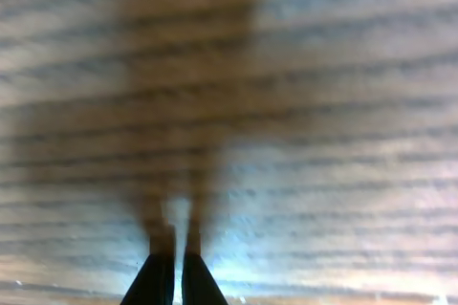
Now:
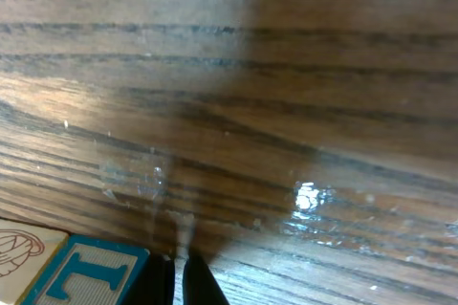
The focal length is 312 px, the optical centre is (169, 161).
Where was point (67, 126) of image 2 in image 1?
[20, 284]
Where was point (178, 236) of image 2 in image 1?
out of view
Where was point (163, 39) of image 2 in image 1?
[85, 228]
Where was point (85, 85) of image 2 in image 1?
[32, 258]
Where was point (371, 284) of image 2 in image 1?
out of view
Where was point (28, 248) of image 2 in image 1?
out of view
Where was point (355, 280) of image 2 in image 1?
out of view
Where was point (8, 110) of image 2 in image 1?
out of view
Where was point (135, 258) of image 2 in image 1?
out of view
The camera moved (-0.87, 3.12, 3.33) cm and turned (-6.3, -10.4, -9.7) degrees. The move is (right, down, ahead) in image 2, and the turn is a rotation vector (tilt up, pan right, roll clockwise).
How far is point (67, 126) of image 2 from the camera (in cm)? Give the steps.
In image 1: (20, 284)
Lens distortion: small
Corrected for the turn = (20, 284) rotated by (6.3, 10.4, 9.7) degrees = (74, 220)
Shift in y = 220 - 126 = 94 px
Pixels from centre = 220 - 161 = 59 px
Depth = (focal length × move down - pixels from centre × move ahead) / shift = (312 × 3.12 - 59 × 3.33) / 94 = (973.44 - 196.47) / 94 = 776.97 / 94 = 8.3 cm
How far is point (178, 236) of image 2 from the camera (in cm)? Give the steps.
In image 1: out of view, so can't triangulate
Depth ≈ 9.2 cm
